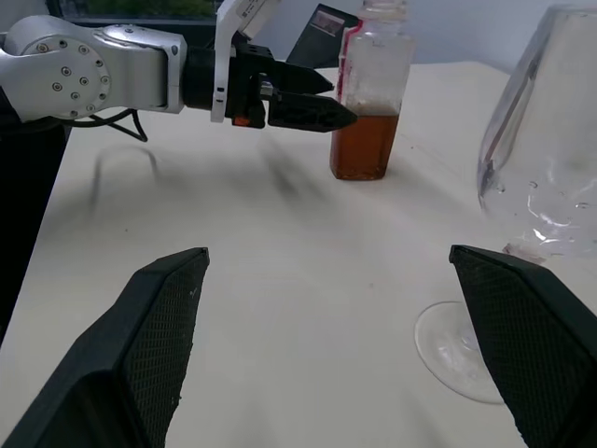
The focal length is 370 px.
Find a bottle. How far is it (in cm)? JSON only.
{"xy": [376, 53], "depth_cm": 29.3}
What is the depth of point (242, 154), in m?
0.399
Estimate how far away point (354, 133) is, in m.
0.336
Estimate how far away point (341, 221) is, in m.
0.310
